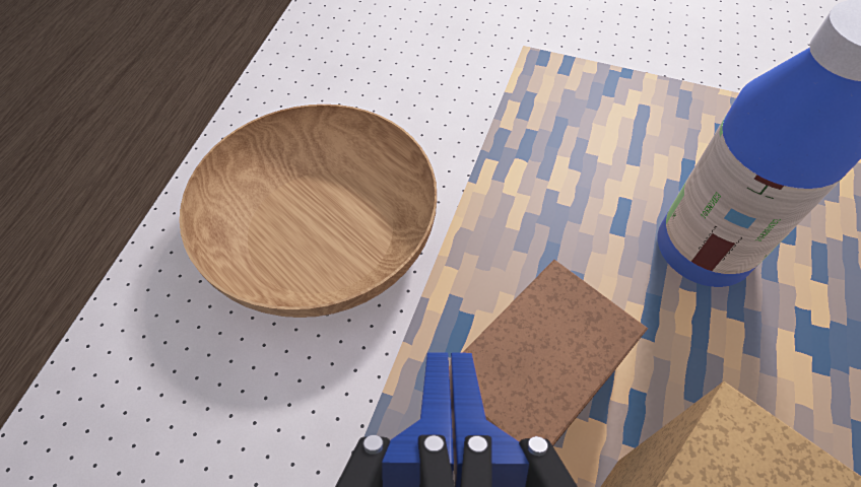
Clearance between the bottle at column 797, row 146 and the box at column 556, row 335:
7.1 centimetres
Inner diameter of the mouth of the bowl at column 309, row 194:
13.6 centimetres
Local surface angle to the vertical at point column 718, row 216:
0 degrees
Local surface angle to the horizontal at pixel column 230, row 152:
75 degrees
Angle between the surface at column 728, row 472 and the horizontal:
0 degrees
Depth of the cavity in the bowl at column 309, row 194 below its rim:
3.4 centimetres
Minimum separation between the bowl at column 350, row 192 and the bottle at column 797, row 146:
13.0 centimetres
